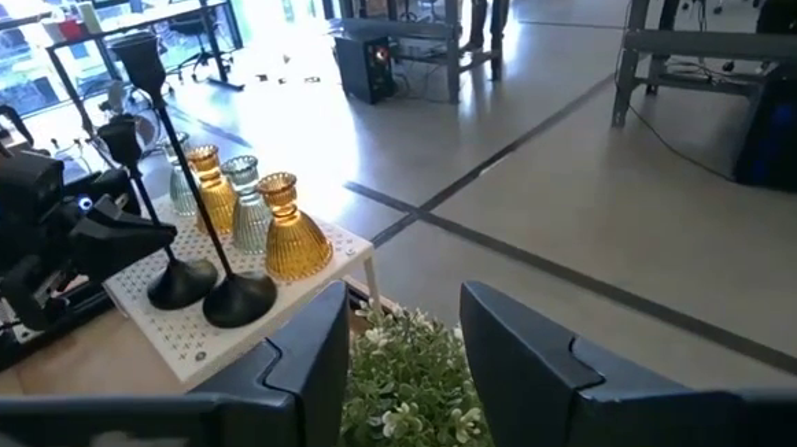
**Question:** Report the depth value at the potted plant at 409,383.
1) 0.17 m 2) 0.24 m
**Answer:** 2

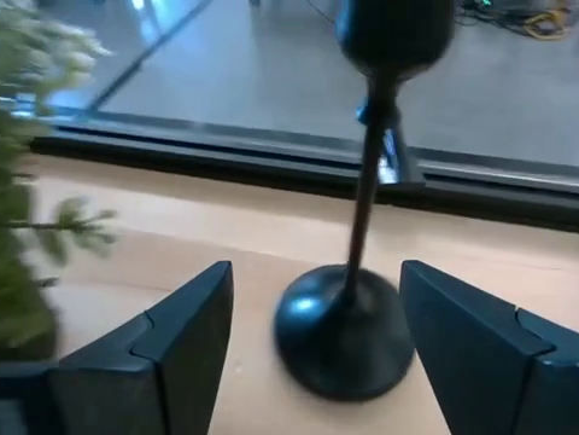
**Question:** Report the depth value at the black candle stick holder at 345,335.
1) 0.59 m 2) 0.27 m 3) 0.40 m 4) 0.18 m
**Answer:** 4

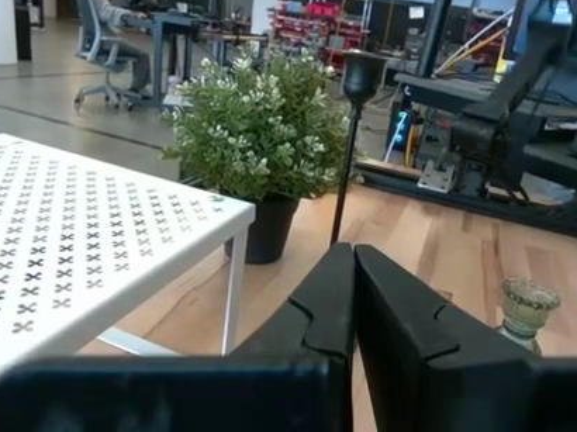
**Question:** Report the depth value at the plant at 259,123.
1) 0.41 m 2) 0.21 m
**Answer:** 1

